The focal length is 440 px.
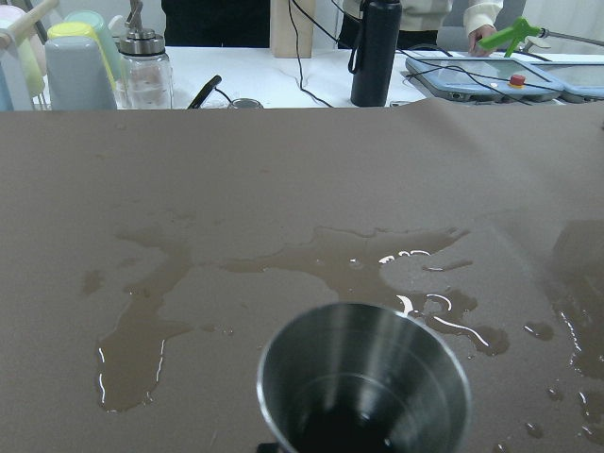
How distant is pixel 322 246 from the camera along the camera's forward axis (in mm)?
323

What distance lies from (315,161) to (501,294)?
0.699 ft

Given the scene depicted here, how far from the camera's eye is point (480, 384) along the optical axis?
0.778 feet

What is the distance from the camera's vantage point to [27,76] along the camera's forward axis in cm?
50.0

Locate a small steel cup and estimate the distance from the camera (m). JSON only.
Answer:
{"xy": [363, 387], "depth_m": 0.137}

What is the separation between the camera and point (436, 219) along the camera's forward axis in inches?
14.30

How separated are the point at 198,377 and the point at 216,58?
3.147ft

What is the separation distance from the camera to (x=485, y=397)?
0.23 meters

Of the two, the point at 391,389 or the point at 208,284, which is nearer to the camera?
the point at 391,389

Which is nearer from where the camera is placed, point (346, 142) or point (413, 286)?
point (413, 286)

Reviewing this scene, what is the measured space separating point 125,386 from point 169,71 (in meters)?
0.44

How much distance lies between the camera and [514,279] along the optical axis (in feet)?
1.01

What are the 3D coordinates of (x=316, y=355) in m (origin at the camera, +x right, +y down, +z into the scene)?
(0.004, 0.037, 0.128)

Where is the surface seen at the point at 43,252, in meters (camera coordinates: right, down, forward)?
(-0.175, 0.016, 0.297)

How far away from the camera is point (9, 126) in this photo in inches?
17.51

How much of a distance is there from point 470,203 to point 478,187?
0.03 m

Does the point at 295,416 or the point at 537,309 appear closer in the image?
the point at 295,416

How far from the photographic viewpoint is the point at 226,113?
0.51 metres
